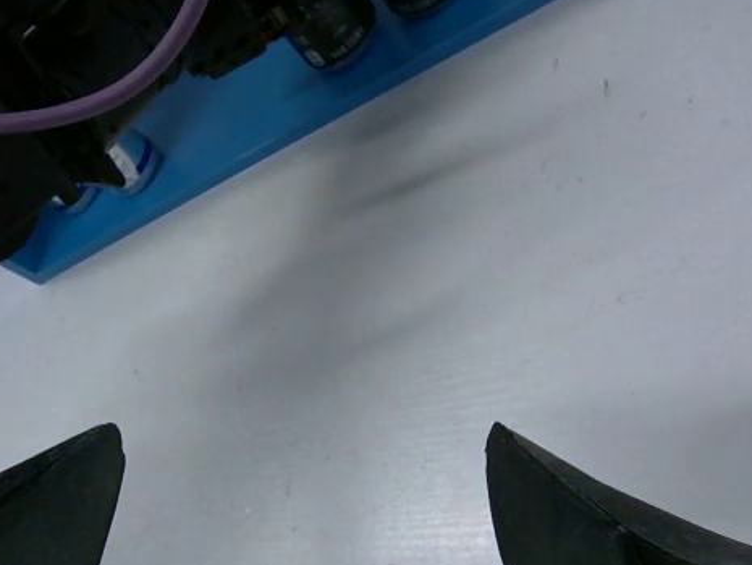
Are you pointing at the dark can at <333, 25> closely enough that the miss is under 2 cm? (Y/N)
N
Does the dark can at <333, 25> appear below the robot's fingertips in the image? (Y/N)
N
